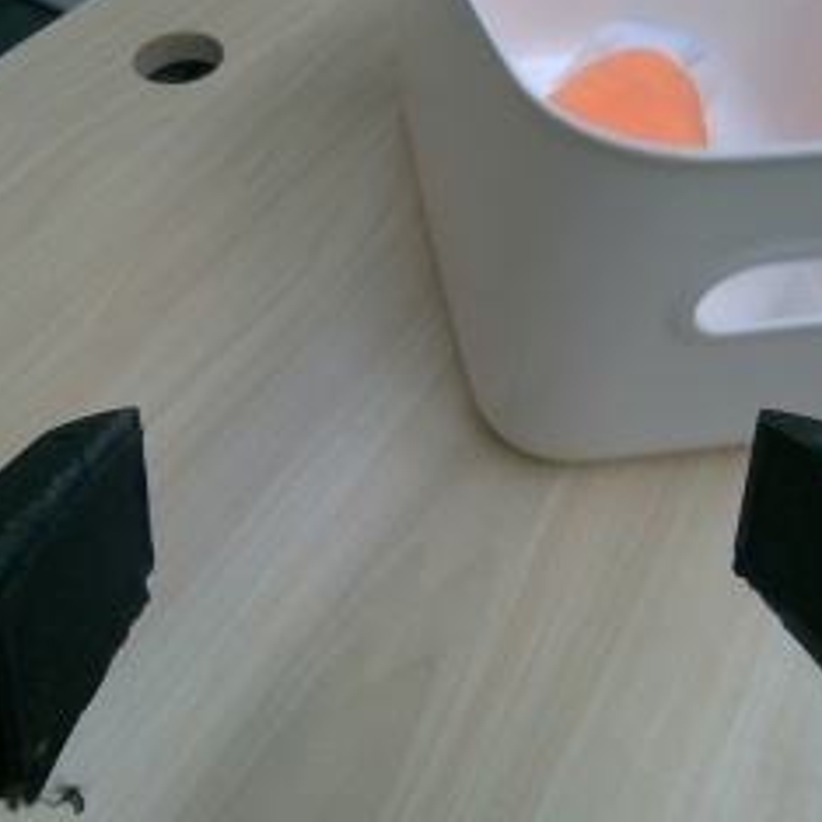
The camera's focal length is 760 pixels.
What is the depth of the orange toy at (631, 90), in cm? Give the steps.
Physical size ≈ 5.6 cm
Endpoints: (572, 77), (701, 107)
Size in pixels = √((701 - 572)² + (107 - 77)²) = 132 px
Distance from the camera = focal length · physical size / size in pixels = 760 · 5.6 / 132 = 32.2 cm
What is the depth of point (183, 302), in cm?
32.1
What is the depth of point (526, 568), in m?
0.26
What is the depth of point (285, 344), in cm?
30.9
